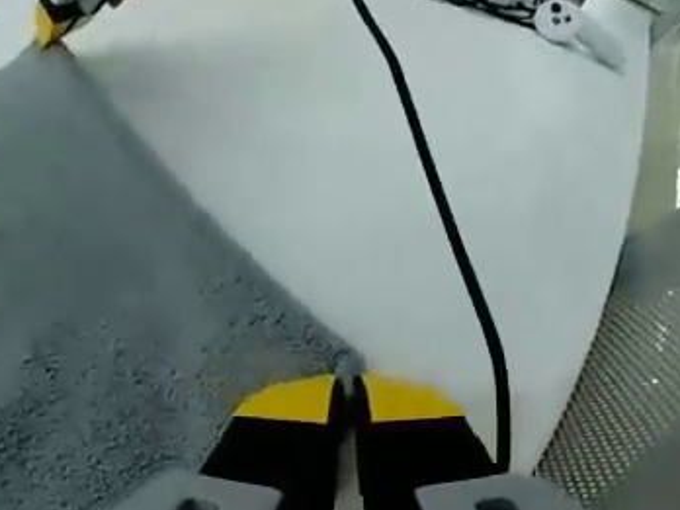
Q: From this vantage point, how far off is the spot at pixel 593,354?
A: 6.5 in
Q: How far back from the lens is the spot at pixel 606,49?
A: 15.9 in
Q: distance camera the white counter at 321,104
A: 9.8 in
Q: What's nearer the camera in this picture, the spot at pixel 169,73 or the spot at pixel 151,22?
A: the spot at pixel 169,73
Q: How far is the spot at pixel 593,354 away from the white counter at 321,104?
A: 8.3 in
